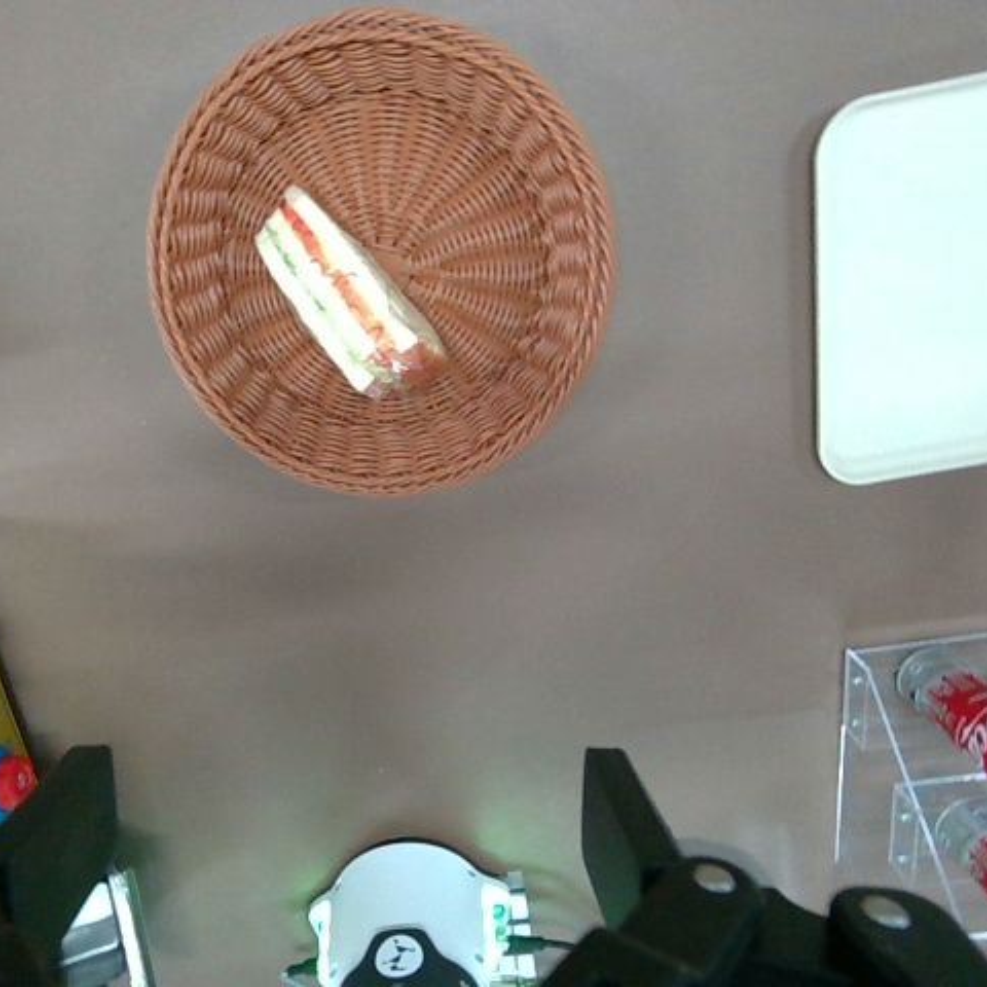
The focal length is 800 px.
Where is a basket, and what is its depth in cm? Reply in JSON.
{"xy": [434, 144], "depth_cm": 51.2}
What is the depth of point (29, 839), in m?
0.116
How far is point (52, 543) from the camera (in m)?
0.626
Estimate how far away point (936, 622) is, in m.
0.650
